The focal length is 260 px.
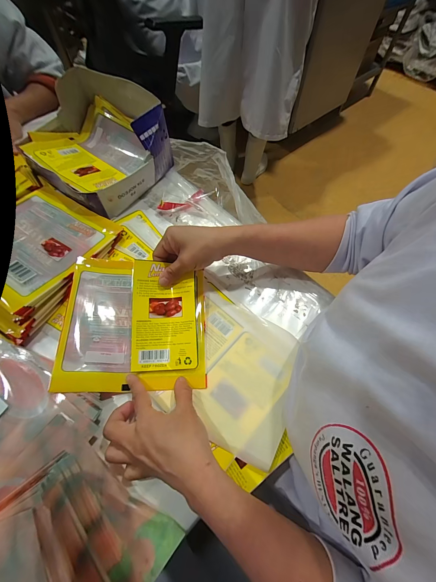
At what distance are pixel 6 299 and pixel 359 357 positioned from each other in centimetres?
38.2

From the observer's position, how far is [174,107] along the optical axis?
130.3 centimetres

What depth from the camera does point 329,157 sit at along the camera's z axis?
1.598 m

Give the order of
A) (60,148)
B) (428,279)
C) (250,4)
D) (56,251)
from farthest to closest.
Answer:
(250,4), (60,148), (56,251), (428,279)

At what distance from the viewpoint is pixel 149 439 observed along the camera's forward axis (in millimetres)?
239

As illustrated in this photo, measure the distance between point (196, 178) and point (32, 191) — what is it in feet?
1.247

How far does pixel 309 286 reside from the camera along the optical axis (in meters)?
0.386

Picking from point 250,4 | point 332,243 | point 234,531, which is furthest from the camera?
point 250,4

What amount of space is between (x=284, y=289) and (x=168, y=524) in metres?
0.304

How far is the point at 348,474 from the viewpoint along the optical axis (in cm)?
16.9

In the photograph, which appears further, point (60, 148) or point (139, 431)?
point (60, 148)

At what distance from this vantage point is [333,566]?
0.209 meters

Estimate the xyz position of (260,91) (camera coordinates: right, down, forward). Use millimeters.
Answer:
(152, -715, 925)

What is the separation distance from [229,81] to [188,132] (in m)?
0.629

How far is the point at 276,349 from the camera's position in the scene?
0.325 meters

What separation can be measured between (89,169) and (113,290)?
0.787ft

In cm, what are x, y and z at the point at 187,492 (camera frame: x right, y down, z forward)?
(-2.7, 17.3, 22.1)

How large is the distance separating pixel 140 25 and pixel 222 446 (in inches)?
58.95

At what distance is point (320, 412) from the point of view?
8.41 inches

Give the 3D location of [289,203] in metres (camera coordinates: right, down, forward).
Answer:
(0.399, -0.488, 1.434)

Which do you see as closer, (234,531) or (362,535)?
(362,535)

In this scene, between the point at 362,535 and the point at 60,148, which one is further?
the point at 60,148

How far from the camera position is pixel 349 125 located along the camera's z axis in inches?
70.30
